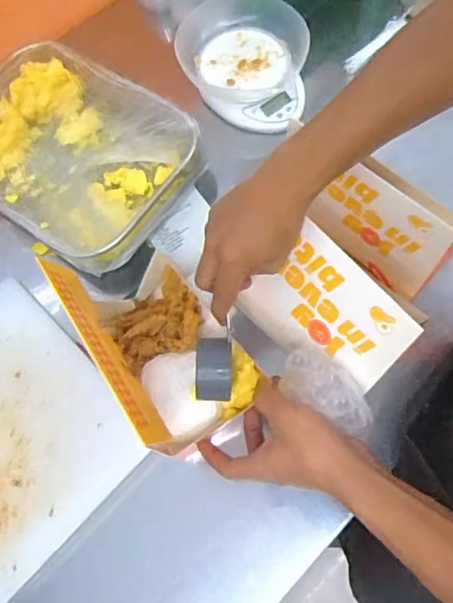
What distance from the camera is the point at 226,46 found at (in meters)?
0.627

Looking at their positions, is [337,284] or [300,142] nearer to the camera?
[300,142]

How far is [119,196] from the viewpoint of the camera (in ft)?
1.950

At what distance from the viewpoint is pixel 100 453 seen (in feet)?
1.668

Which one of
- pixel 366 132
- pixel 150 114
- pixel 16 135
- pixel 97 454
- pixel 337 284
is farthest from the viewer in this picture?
pixel 16 135

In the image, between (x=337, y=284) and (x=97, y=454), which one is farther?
(x=97, y=454)

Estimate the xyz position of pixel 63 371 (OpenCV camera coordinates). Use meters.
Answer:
(-0.163, 0.069, 0.530)

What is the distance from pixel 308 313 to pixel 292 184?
0.124 m

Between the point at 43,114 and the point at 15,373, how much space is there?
12.66 inches

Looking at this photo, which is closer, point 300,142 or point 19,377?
point 300,142

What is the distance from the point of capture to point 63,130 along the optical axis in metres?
0.631

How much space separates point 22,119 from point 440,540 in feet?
1.996

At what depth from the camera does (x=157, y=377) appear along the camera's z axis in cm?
50.3

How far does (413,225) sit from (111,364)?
0.266 metres

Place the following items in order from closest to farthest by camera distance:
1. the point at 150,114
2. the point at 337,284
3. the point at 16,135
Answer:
the point at 337,284, the point at 150,114, the point at 16,135

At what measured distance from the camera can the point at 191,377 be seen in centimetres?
49.1

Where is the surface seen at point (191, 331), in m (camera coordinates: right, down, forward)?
(-0.034, 0.028, 0.513)

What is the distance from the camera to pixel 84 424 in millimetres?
518

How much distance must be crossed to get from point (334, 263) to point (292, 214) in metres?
0.060

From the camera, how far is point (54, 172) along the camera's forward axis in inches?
24.78

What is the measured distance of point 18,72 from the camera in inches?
25.07

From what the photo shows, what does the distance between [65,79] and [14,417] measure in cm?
40.0

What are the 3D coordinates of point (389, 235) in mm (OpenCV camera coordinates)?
(146, -60, 450)
